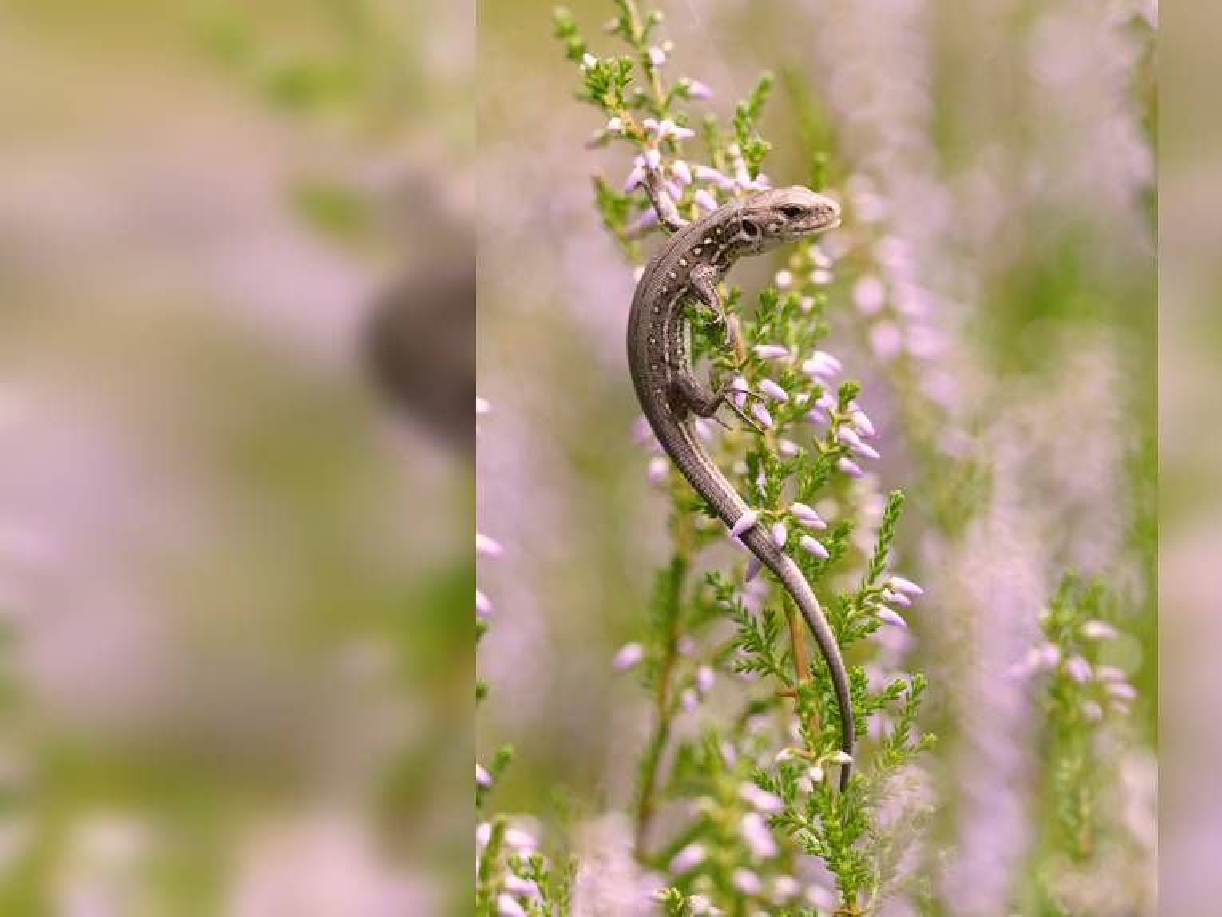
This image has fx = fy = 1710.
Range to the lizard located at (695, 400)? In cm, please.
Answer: Approx. 22.3 cm
